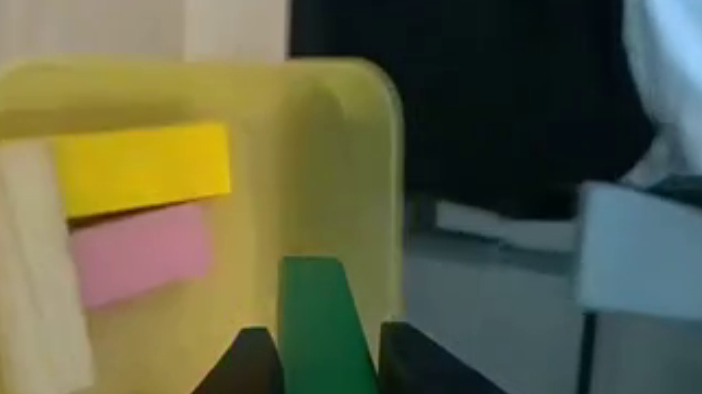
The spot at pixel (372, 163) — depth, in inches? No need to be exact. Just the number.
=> 9
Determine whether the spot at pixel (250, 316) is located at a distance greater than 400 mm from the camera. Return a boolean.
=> false
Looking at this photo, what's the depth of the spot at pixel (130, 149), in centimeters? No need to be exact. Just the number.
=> 21
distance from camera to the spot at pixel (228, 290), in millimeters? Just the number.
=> 257
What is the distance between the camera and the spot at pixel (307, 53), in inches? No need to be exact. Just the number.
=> 11
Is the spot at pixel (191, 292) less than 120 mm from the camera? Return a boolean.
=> false
